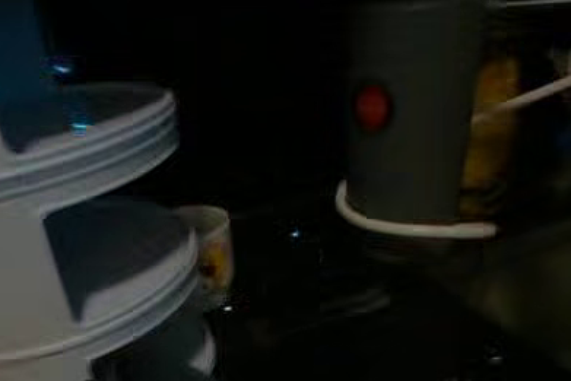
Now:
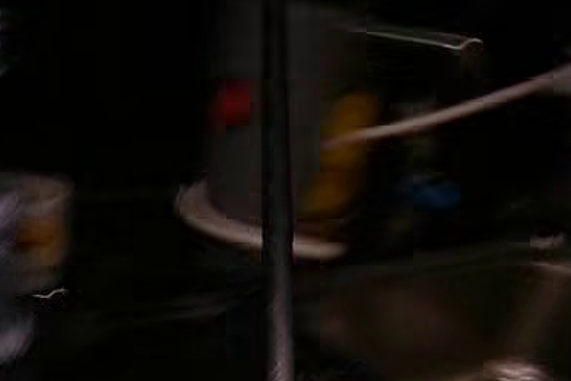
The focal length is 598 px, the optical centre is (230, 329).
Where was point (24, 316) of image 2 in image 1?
[216, 331]
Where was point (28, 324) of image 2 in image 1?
[221, 338]
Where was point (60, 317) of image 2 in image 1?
[245, 328]
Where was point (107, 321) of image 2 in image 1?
[285, 327]
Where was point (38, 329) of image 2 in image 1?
[229, 341]
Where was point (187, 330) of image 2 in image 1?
[356, 326]
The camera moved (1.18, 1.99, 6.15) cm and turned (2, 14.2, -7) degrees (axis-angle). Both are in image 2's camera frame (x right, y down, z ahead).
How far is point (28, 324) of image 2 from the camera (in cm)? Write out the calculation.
In image 1: (221, 338)
Lens distortion: small
With the camera's turn undone = (221, 338) rotated by (-2, -14.2, 7) degrees = (67, 349)
Shift in x = 67 - 28 = 39 px
Pixels from centre = 67 - 230 = -163 px
Depth = (focal length * move right - pixels from centre * move ahead) / shift = (598 * 1.18 - (-163) * 6.15) / 39 = (705.64 - (-1002.45)) / 39 = 1708.09 / 39 = 43.8 cm
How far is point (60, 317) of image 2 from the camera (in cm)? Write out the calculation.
In image 1: (245, 328)
Lens distortion: small
With the camera's turn undone = (245, 328) rotated by (-2, -14.2, 7) degrees = (94, 342)
Shift in x = 94 - 60 = 34 px
Pixels from centre = 94 - 230 = -136 px
Depth = (focal length * move right - pixels from centre * move ahead) / shift = (598 * 1.18 - (-136) * 6.15) / 34 = (705.64 - (-836.4)) / 34 = 1542.04 / 34 = 45.4 cm
